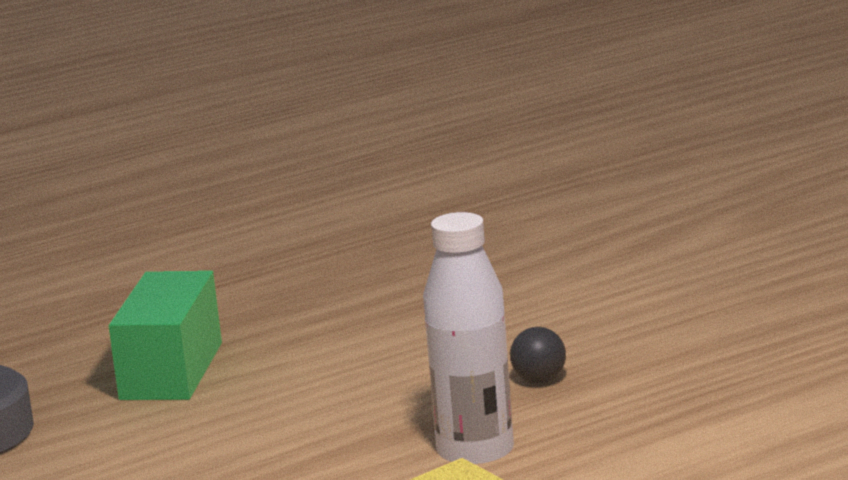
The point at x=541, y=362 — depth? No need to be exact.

about 1.4 metres

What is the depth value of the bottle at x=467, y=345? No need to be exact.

about 1.3 metres

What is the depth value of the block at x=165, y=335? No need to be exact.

about 1.4 metres

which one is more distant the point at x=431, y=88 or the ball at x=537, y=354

the point at x=431, y=88

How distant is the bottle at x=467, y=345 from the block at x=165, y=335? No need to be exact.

about 0.2 metres

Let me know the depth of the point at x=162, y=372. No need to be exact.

about 1.5 metres

